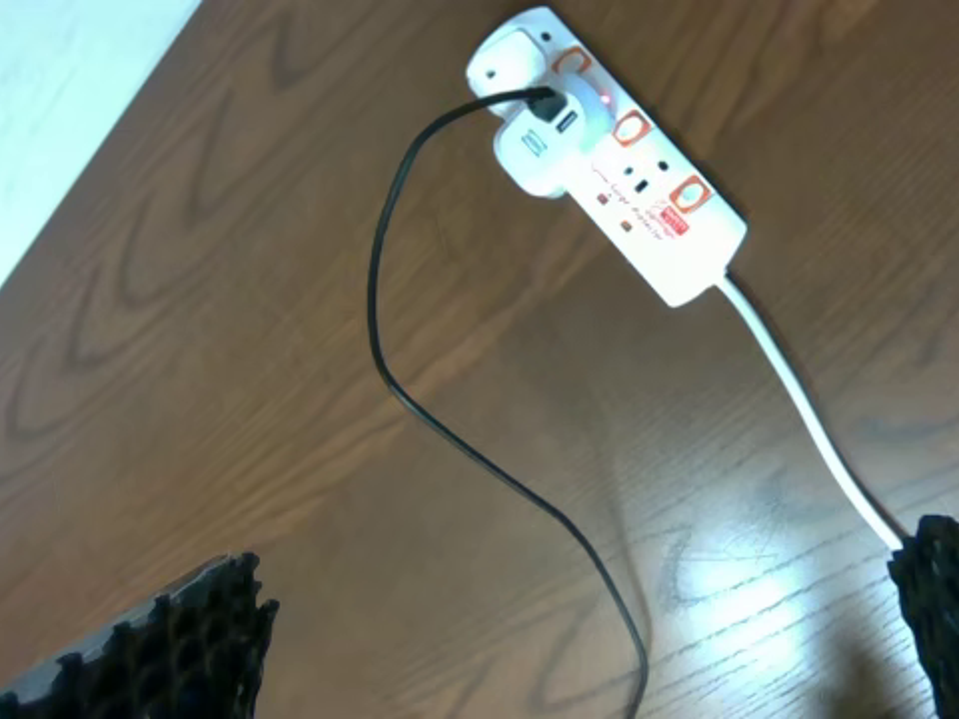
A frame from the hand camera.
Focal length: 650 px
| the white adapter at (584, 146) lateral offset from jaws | right 13 mm |
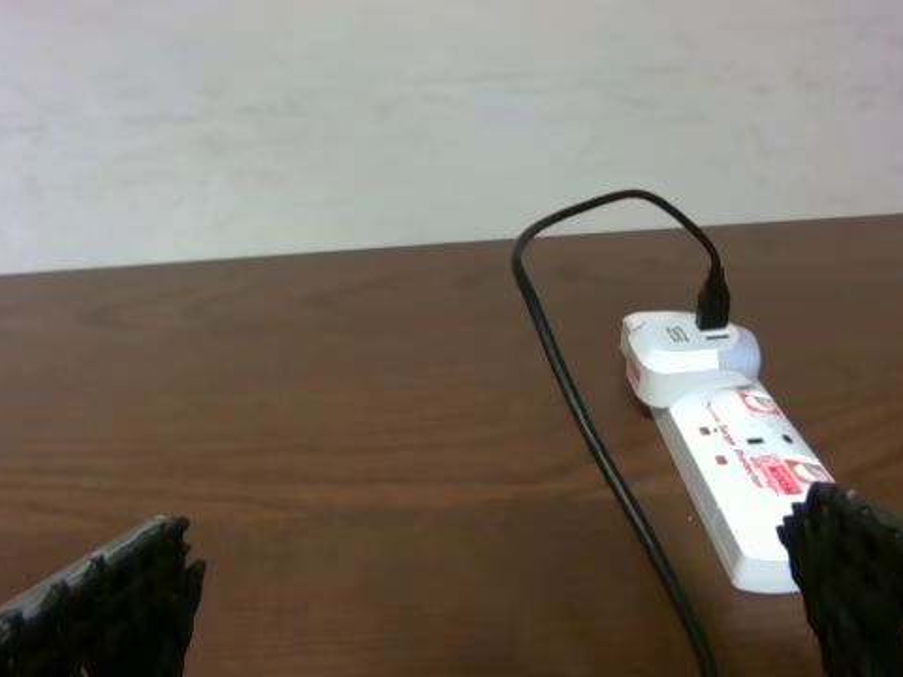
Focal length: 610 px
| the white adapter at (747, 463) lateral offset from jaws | right 137 mm |
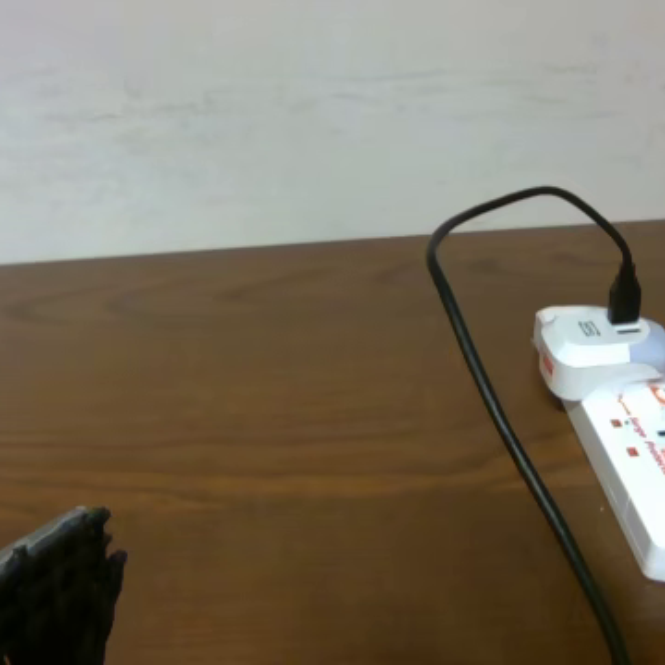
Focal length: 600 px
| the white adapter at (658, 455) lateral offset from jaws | right 137 mm |
